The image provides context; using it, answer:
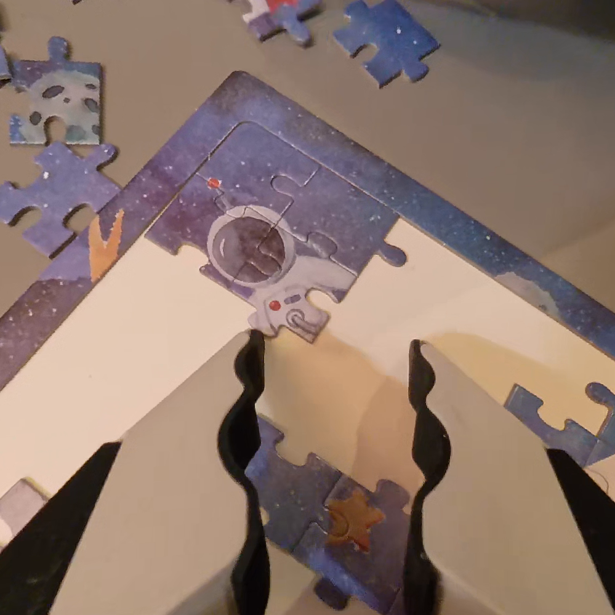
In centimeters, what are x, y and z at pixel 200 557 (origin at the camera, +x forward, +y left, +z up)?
(6.8, 1.5, -3.7)

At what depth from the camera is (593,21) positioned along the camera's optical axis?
21.7 cm

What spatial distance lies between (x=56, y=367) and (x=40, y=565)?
9.0 cm

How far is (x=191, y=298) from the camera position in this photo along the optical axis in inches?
6.33

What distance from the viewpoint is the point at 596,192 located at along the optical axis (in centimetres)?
18.5

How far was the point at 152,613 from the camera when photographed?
6.0cm

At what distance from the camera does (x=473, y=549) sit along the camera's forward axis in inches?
2.62

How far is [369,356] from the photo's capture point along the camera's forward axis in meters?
0.156

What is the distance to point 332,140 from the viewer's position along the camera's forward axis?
0.187 meters

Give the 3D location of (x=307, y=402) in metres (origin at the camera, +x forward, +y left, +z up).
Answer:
(0.149, -0.001, -0.031)

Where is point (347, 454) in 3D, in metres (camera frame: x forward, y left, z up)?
(0.143, -0.012, -0.046)

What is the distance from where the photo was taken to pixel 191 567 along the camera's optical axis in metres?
0.067

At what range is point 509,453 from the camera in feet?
0.282

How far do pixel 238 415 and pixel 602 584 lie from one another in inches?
2.77

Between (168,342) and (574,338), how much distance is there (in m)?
0.133
